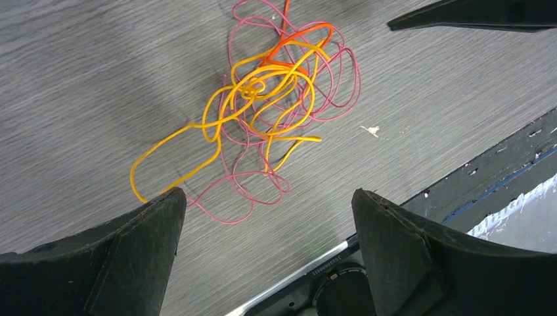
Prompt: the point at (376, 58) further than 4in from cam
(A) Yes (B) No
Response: (A)

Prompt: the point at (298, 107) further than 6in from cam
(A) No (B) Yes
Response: (B)

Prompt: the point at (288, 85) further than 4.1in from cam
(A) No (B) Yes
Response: (B)

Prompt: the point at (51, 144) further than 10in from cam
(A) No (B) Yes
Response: (A)

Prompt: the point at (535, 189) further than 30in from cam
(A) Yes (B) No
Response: (B)

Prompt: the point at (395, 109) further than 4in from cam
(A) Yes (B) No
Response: (A)

